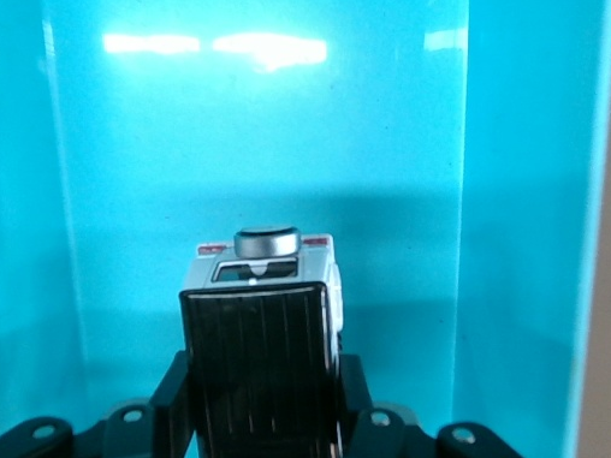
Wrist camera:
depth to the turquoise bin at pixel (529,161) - 20 centimetres
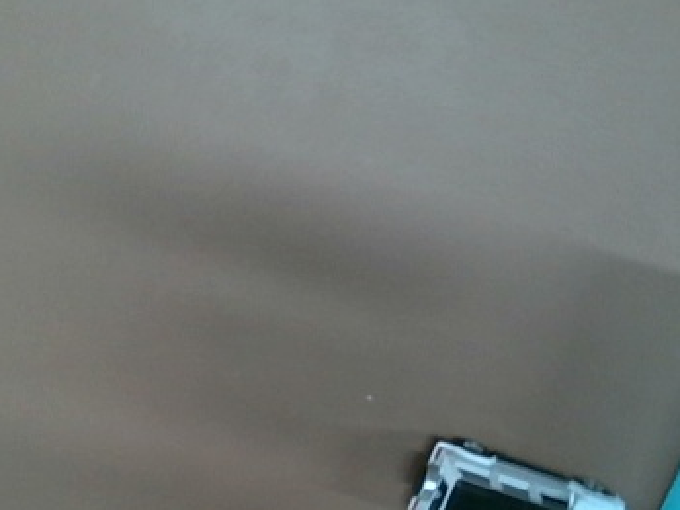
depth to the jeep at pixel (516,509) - 42 centimetres
